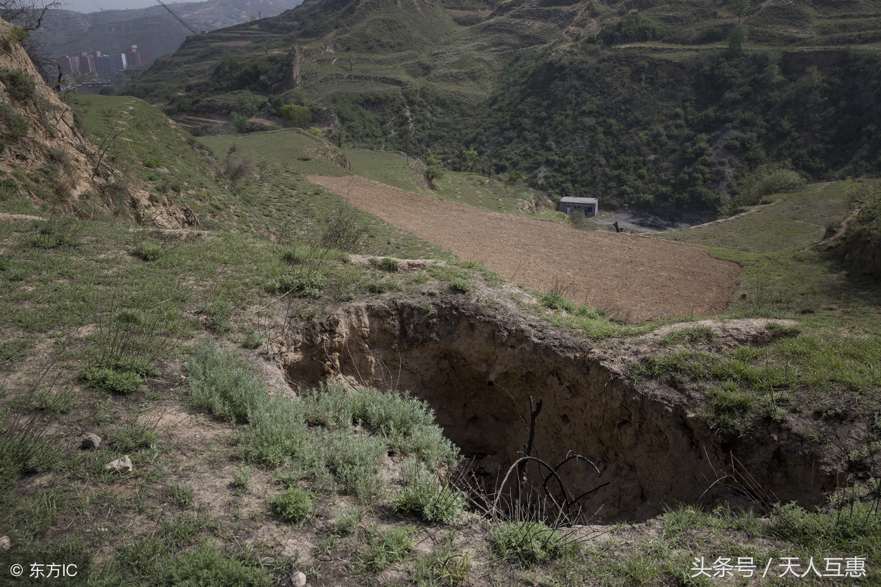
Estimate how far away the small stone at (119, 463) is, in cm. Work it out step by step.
Edges: (104, 469), (129, 458)
Physical size ≈ 19.9 cm
Size in the image = √((129 − 104)² + (469 − 458)²) = 27 px
Focal length ≈ 440 px
Depth = focal length × physical size ÷ size in the image = 440 × 19.9 ÷ 27 = 324.3 cm
